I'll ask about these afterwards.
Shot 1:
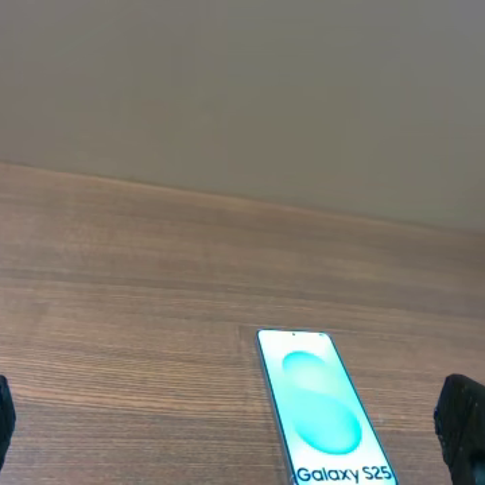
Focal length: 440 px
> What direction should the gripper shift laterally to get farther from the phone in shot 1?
Left
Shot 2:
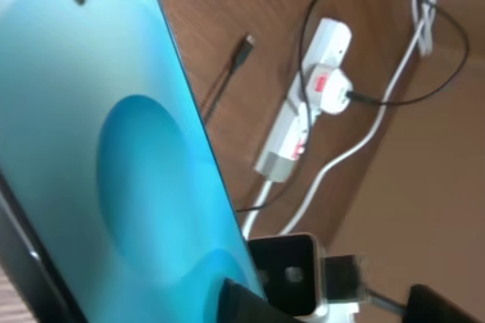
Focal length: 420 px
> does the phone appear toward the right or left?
Left
